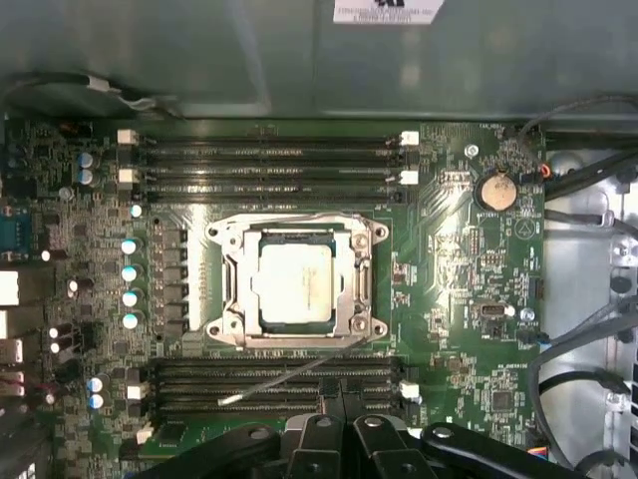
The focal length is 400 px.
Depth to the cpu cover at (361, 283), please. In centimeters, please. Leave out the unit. 22.1
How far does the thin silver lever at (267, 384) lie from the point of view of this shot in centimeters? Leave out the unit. 22.7
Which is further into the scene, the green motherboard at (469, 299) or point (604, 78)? green motherboard at (469, 299)
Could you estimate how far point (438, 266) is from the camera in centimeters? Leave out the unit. 22.9
